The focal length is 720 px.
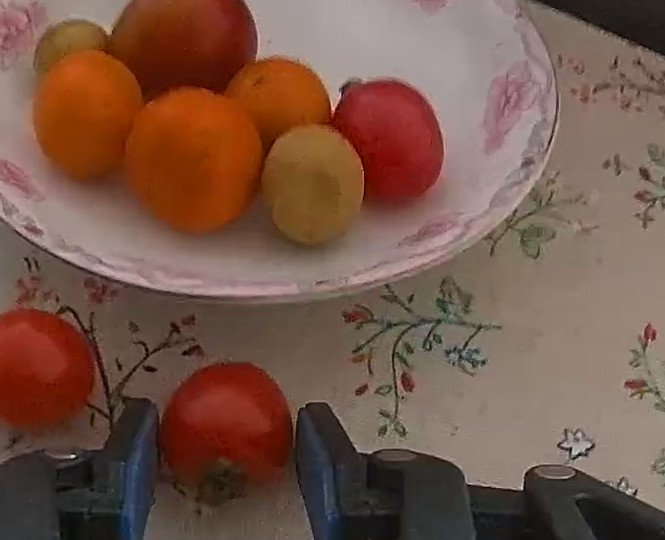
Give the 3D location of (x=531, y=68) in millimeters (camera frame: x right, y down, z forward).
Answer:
(61, -59, 209)

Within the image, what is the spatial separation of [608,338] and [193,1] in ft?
0.49

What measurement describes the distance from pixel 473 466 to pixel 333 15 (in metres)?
0.16

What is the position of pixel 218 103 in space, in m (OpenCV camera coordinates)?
(-0.028, -0.041, 0.176)

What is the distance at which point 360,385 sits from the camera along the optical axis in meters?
0.18

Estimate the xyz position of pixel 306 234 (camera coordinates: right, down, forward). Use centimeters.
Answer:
(-0.6, -0.9, 18.0)

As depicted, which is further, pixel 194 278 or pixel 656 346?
pixel 656 346

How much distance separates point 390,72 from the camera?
0.24 metres

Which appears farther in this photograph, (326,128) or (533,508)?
(326,128)

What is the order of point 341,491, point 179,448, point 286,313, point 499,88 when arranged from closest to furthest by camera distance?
point 341,491, point 179,448, point 286,313, point 499,88

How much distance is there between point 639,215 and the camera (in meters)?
0.22

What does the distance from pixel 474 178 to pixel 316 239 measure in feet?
0.16

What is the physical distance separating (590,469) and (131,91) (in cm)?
15.4

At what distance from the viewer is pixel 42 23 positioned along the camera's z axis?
22.1 centimetres

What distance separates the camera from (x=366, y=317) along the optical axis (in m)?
0.19

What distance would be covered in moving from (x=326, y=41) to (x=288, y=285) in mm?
119

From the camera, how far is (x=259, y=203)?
0.642 feet

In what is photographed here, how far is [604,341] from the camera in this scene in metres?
0.20

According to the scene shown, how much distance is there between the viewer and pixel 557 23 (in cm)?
27.2

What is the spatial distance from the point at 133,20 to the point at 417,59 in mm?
96

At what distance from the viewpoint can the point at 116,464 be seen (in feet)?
0.34

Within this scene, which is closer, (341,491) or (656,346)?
(341,491)

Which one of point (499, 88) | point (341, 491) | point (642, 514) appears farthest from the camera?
point (499, 88)
